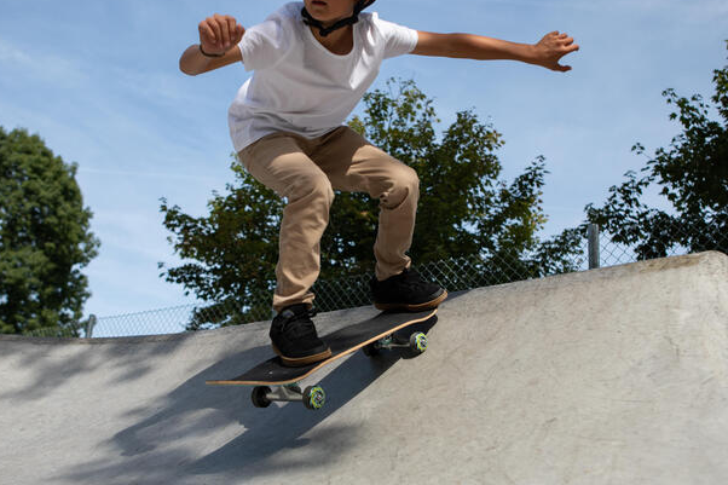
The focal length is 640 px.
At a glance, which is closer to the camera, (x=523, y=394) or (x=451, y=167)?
(x=523, y=394)

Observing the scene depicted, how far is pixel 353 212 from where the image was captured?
50.6 ft

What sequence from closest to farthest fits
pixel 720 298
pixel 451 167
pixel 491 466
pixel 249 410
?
pixel 491 466
pixel 720 298
pixel 249 410
pixel 451 167

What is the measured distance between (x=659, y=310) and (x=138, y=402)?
3998 mm

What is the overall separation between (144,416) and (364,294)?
12.8ft

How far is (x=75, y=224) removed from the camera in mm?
28086

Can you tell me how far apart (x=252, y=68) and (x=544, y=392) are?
219cm

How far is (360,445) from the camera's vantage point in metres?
3.30

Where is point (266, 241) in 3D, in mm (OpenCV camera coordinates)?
(-2382, -36, 15887)

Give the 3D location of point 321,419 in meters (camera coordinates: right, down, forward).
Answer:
(-0.25, 1.04, 3.85)

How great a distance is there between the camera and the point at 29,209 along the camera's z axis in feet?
88.6

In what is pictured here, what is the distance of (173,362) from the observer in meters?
5.84

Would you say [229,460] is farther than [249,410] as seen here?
No

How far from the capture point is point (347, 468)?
3.09 metres

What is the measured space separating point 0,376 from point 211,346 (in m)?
2.52

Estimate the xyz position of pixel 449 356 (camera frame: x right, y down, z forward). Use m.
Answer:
(0.51, 0.68, 3.89)

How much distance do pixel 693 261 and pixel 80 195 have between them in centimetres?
2954

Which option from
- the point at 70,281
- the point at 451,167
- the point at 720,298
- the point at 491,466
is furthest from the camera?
the point at 70,281

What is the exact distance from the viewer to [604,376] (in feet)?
9.95

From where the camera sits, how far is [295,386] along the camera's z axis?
363 centimetres

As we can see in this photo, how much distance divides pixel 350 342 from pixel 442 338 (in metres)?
0.72

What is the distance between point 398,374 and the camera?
156 inches
